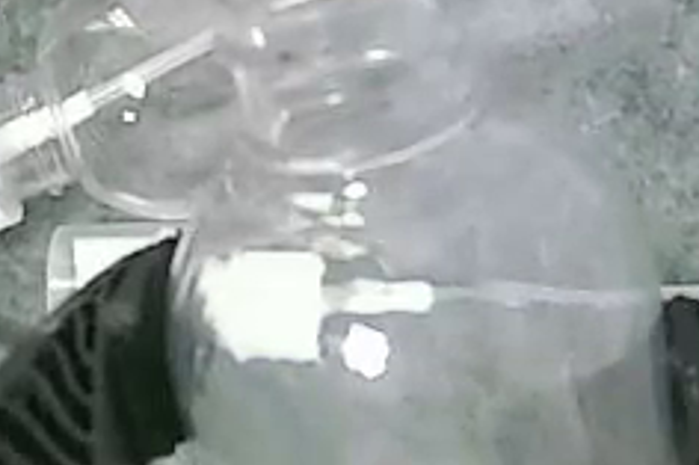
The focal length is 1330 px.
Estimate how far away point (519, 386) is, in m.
0.12
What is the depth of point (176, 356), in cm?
12.9
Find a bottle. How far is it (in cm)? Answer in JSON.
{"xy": [416, 306], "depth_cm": 12.3}
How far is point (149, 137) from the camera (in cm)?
18.6
